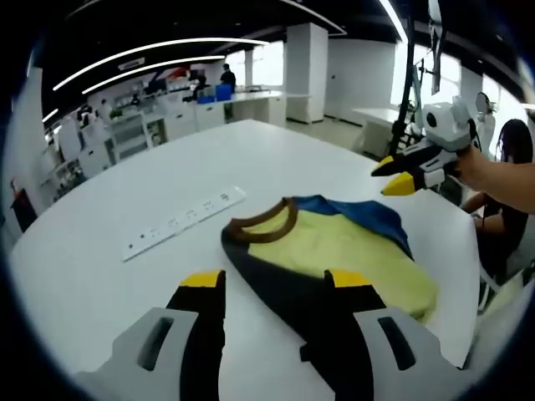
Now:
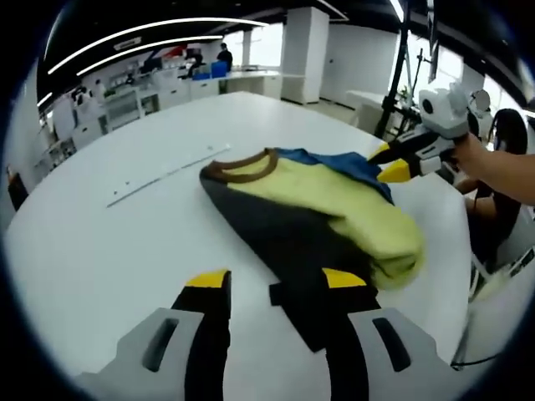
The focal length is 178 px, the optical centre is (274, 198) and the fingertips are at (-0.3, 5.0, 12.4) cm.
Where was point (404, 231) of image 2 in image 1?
[419, 289]
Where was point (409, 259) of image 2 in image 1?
[421, 312]
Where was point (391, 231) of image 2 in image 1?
[408, 289]
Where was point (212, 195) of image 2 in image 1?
[238, 266]
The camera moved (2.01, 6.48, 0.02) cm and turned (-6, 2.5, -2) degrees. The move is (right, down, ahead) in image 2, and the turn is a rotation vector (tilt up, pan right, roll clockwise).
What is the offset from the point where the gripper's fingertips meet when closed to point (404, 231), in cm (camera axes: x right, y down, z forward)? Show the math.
In image 1: (419, 289)
Lens distortion: too large to triangulate
Depth by eye ≈ 16.4 cm
Right of the camera ≈ 15.0 cm
Down from the camera ≈ 3.9 cm
Offset = (right, down, depth) - fingertips = (15.0, 3.9, 16.4) - (-0.3, 5.0, 12.4) = (15.3, -1.1, 4.0) cm
If I closed now, would that point be between the fingertips? no
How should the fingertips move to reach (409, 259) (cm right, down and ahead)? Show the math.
In image 1: (421, 312)
Lens distortion: too large to triangulate
Depth by eye ≈ 14.5 cm
Right of the camera ≈ 14.7 cm
Down from the camera ≈ 6.7 cm
Offset = (right, down, depth) - fingertips = (14.7, 6.7, 14.5) - (-0.3, 5.0, 12.4) = (15.0, 1.7, 2.1) cm
If I closed now, would that point be between the fingertips? no
